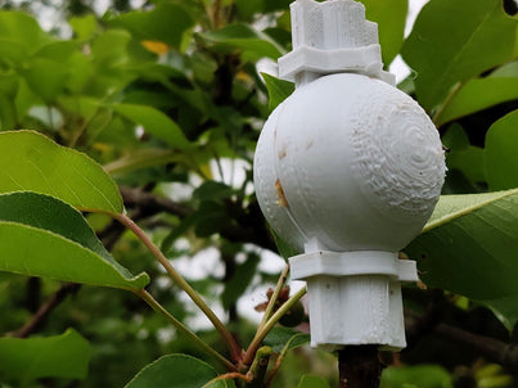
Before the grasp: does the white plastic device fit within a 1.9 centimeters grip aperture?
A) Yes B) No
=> B
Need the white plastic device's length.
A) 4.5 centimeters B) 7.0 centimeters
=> B
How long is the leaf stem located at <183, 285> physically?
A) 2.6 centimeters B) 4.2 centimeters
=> B
